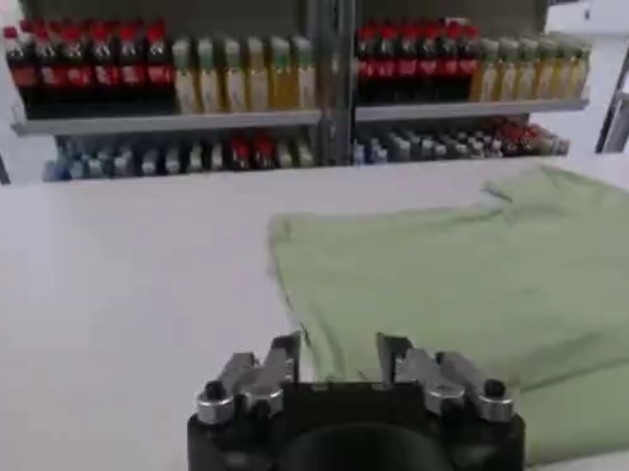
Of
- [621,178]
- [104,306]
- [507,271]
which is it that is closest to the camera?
[104,306]

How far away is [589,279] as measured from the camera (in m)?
0.419

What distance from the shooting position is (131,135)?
4.791ft

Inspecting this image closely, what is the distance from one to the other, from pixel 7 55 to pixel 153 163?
453 mm

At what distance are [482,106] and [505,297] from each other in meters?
1.204

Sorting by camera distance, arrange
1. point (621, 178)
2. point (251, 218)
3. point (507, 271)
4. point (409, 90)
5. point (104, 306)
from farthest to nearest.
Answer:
1. point (409, 90)
2. point (621, 178)
3. point (251, 218)
4. point (507, 271)
5. point (104, 306)

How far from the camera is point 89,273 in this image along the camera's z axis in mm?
419

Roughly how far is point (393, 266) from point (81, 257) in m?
0.328

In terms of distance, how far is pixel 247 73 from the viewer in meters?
1.268

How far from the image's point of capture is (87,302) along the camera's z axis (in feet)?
1.244

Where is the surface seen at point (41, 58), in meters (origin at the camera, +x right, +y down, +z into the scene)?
(-0.736, -0.478, 1.140)

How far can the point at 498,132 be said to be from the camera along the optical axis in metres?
1.600

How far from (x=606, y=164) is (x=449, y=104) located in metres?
0.744

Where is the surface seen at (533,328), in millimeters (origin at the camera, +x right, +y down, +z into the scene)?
(183, 77, 349)

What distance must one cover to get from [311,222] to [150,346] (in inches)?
9.74

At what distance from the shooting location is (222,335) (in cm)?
34.6

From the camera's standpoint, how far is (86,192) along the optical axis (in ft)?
1.954

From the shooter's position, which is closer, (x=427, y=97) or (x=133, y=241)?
(x=133, y=241)

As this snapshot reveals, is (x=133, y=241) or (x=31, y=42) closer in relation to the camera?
(x=133, y=241)

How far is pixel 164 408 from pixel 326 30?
46.56 inches

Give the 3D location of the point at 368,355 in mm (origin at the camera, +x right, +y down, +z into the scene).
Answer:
(41, 92, 323)

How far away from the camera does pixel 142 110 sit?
1243mm

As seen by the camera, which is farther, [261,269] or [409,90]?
[409,90]
